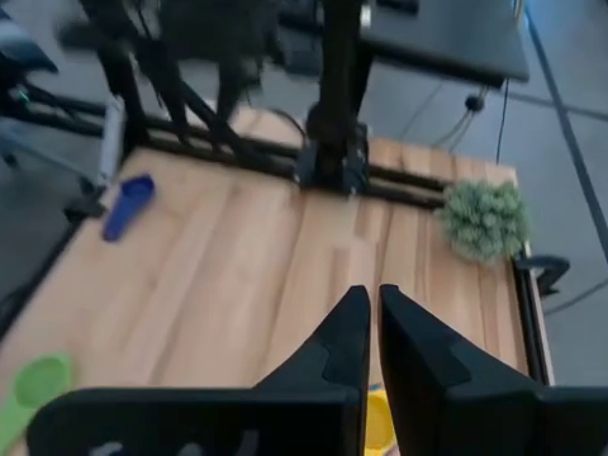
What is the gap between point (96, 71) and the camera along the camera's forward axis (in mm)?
2351

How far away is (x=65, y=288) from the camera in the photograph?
605 mm

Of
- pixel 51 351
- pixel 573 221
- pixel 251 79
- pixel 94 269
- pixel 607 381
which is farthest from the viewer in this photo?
pixel 573 221

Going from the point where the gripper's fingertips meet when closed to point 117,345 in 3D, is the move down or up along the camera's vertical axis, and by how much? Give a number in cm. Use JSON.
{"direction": "down", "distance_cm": 13.6}

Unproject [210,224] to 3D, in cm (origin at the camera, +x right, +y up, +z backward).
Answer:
(-15.4, 0.5, -70.3)

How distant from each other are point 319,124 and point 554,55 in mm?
3772

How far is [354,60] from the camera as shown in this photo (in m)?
0.584

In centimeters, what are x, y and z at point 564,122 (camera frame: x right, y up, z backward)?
(185.8, 75.6, -275.9)

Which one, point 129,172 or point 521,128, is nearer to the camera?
point 129,172

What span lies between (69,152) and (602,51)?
4.435 m

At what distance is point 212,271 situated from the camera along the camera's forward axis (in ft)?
2.118

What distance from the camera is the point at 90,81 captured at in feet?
7.506

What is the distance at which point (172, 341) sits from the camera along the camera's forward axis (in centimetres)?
57.2

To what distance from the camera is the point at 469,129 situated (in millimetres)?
2551

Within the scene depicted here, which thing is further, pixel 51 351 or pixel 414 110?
pixel 414 110

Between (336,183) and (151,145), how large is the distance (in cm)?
35.6

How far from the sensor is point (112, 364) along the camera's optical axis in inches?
21.47

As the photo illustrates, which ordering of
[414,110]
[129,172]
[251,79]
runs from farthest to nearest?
1. [414,110]
2. [129,172]
3. [251,79]

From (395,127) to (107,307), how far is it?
2.132m

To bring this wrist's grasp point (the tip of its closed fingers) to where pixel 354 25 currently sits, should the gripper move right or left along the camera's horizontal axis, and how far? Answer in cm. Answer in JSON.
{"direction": "right", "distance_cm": 4.7}

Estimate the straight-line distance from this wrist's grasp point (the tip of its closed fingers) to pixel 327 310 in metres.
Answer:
0.526

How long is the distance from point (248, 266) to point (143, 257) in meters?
0.160

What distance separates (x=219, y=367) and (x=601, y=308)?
6.324 ft

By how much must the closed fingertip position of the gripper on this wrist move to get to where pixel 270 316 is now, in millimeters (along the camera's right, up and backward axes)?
(-67, -111, -501)

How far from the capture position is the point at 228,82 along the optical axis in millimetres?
314

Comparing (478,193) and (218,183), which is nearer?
(478,193)

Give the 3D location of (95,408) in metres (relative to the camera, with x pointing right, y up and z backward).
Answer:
(-0.017, -0.015, -0.035)
